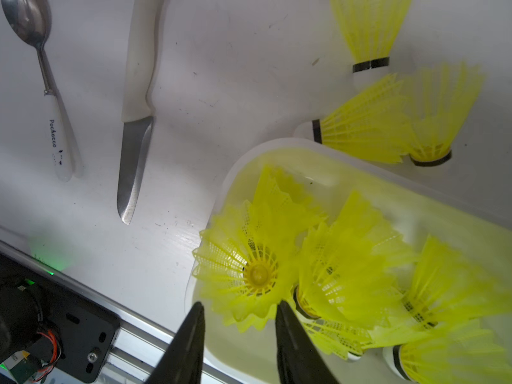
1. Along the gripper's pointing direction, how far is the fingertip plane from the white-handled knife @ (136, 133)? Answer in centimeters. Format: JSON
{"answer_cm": 14.5}
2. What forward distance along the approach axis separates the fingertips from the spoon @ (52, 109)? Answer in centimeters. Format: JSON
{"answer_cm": 15.0}
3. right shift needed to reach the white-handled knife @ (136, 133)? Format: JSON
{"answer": false}
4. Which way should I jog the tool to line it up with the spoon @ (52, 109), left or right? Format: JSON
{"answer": "left"}
